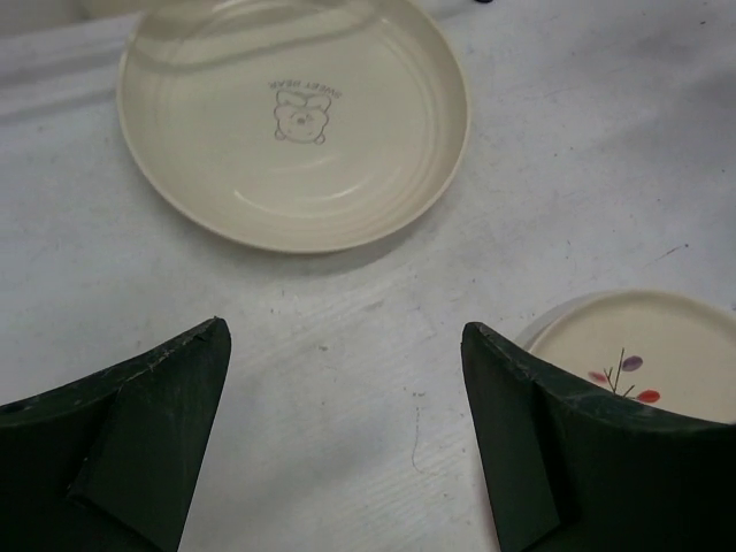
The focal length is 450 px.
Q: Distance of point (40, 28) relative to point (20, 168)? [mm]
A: 95mm
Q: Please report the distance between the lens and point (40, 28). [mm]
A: 272mm
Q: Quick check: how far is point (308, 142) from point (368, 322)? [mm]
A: 114mm
